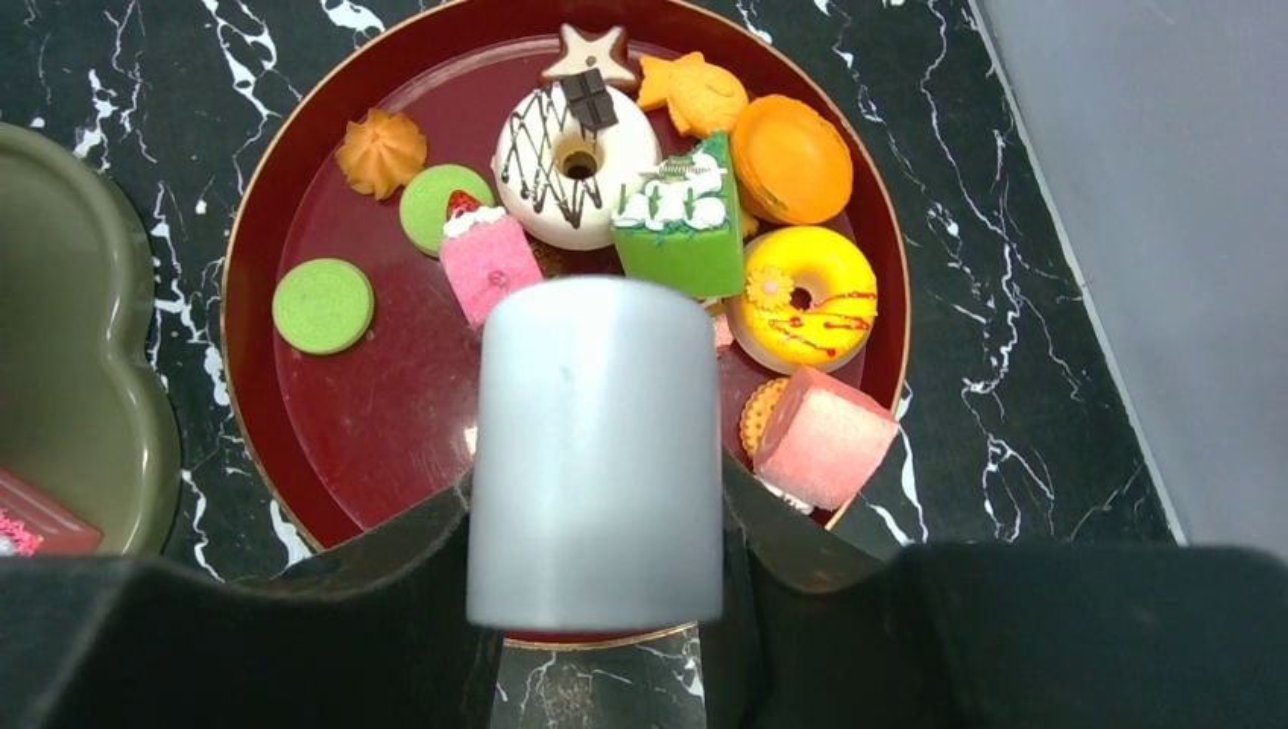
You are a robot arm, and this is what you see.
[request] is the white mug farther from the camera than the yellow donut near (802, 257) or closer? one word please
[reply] closer
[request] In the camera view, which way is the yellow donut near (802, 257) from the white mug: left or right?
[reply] right
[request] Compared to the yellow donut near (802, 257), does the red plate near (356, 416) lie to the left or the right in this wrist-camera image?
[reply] left
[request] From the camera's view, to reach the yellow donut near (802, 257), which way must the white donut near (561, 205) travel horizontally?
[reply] right
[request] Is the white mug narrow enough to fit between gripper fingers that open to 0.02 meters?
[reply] no
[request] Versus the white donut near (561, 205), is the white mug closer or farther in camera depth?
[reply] closer
